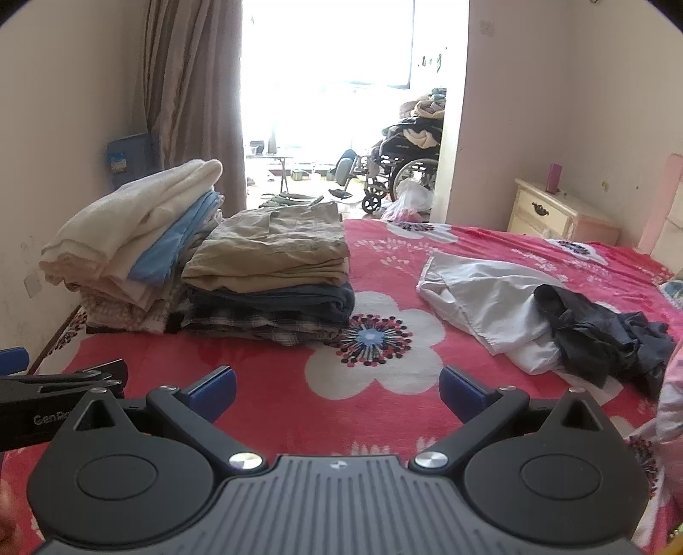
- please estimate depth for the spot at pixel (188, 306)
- 48.5 cm.
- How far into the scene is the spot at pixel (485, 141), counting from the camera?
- 152.6 cm.
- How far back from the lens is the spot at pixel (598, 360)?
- 37.8 cm.
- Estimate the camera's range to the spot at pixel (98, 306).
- 43.1 cm.
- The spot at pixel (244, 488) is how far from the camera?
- 4.9 cm.
